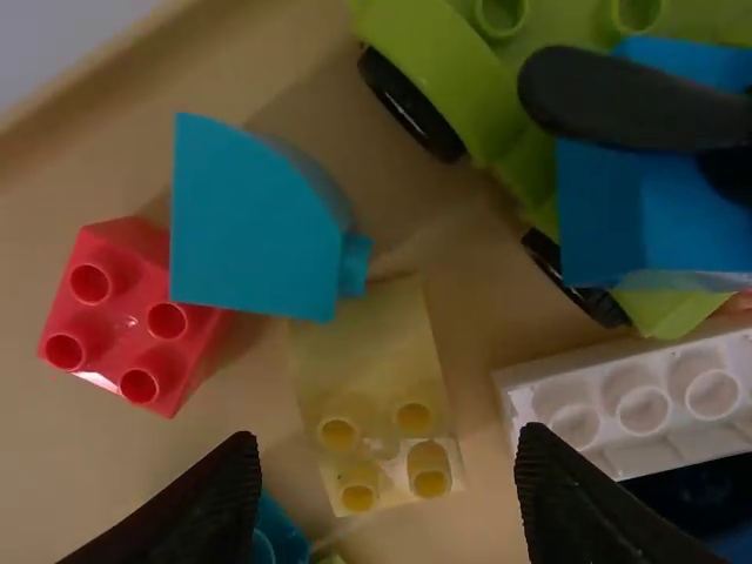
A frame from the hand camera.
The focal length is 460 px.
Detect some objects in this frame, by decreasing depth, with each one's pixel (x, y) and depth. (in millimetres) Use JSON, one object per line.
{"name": "blue toy block", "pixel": [277, 539], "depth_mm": 128}
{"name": "white toy brick", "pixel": [635, 408], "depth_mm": 112}
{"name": "black plastic part", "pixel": [710, 501], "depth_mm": 104}
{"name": "yellow toy brick", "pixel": [374, 403], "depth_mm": 101}
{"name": "red toy brick", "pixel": [112, 323], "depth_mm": 97}
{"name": "black plastic part", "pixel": [598, 303], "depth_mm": 92}
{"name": "black plastic part", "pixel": [404, 101], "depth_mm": 84}
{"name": "blue toy block", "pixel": [259, 226], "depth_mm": 80}
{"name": "green toy car", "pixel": [447, 71], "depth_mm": 77}
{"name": "blue toy block", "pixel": [628, 220], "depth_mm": 64}
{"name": "black plastic part", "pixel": [572, 92], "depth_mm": 54}

